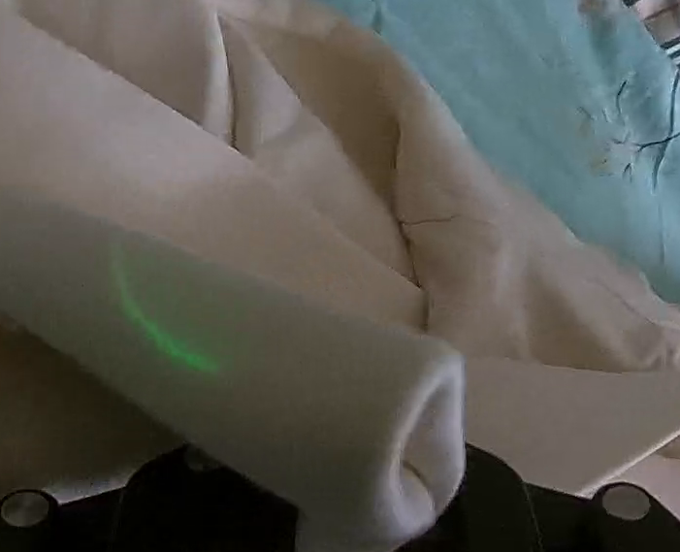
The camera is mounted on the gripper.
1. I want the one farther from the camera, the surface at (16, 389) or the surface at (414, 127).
surface at (414, 127)
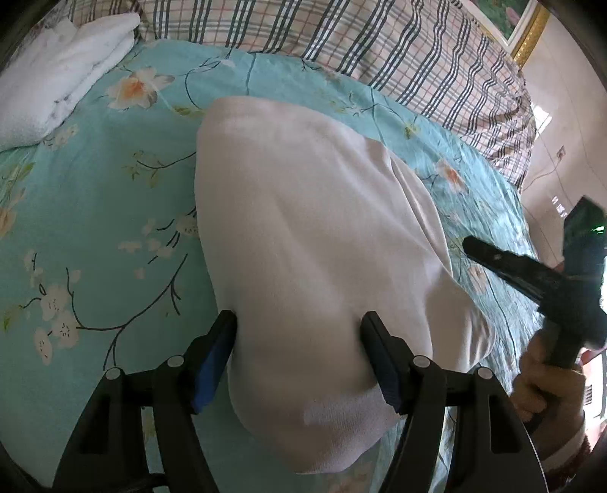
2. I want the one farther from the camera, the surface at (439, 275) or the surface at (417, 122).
surface at (417, 122)
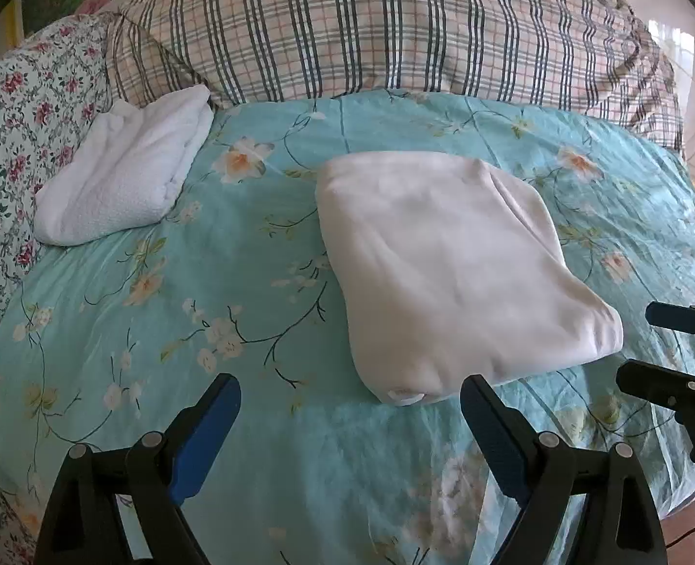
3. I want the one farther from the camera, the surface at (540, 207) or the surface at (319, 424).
surface at (540, 207)
